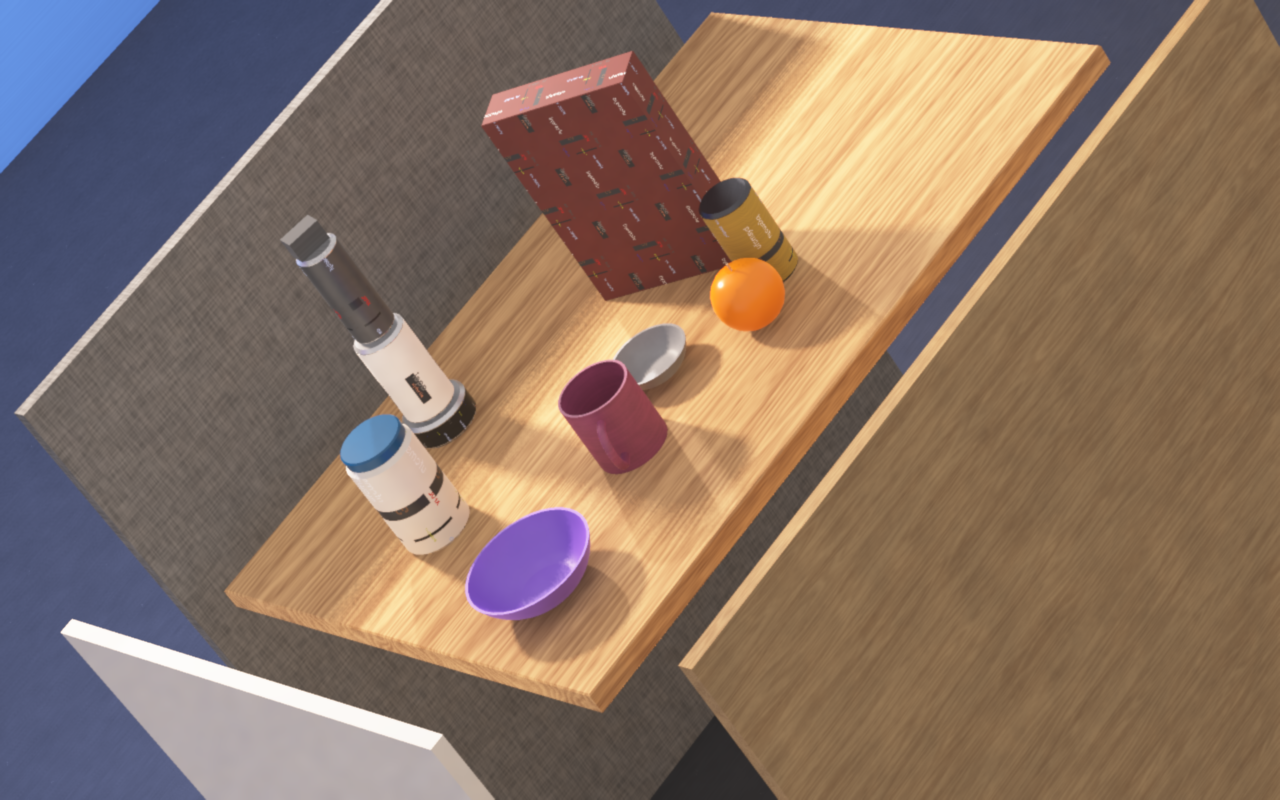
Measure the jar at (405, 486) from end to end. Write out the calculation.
Physical size: about 16.7 cm
Opposite edges: (359, 426), (450, 543)
Size in the image = sqrt((450 - 359)^2 + (543 - 426)^2) = 148 px
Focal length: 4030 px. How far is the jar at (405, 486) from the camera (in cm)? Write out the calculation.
Depth = focal length * physical size / size in the image = 4030 * 16.7 / 148 = 454.7 cm
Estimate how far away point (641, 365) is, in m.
4.556
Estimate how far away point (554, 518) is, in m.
4.375
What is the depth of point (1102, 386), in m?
4.243
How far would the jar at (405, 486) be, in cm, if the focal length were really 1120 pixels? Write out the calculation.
Depth = focal length * physical size / size in the image = 1120 * 16.7 / 148 = 126.4 cm
